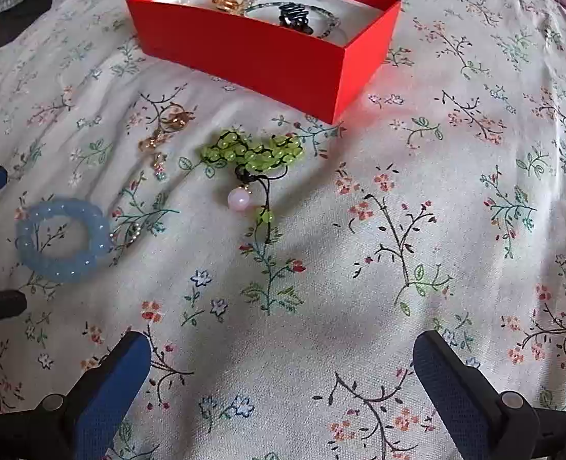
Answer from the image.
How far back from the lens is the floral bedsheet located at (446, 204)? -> Looks like 16 cm.
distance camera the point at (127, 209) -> Maybe 16 cm.
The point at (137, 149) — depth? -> Around 18 cm.
